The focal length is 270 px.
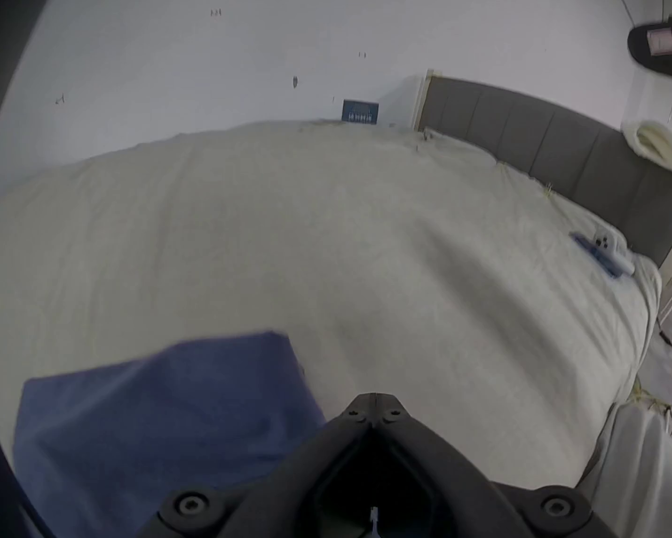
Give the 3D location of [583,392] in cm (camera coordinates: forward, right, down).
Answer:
(17.1, 25.0, 12.8)

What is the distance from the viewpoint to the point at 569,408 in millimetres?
161

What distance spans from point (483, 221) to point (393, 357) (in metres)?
0.334

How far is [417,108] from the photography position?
1.090 meters

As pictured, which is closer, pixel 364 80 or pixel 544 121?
pixel 544 121

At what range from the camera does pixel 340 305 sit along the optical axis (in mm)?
238

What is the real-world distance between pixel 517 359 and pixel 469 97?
1022mm

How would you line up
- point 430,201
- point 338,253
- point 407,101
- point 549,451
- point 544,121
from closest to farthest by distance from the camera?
1. point 549,451
2. point 338,253
3. point 430,201
4. point 544,121
5. point 407,101

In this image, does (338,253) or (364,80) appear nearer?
(338,253)

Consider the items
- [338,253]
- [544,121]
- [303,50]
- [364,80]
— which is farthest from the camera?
[364,80]

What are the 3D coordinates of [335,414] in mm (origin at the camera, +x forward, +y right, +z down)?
(161, -3, 96)

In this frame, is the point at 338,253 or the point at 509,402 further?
the point at 338,253

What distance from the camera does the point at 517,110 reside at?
2.082 feet

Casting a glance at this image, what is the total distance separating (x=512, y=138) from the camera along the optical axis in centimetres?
67.7

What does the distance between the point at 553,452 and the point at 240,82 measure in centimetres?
123.4

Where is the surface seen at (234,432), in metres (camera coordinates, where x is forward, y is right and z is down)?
(0.140, -0.067, 0.100)

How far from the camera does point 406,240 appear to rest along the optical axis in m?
0.334

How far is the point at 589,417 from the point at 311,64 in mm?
1265

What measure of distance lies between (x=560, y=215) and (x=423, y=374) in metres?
0.630

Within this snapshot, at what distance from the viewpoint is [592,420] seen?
0.483 feet

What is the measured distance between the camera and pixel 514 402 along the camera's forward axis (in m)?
0.171

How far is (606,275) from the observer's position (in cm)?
33.5

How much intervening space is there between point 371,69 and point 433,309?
1168mm
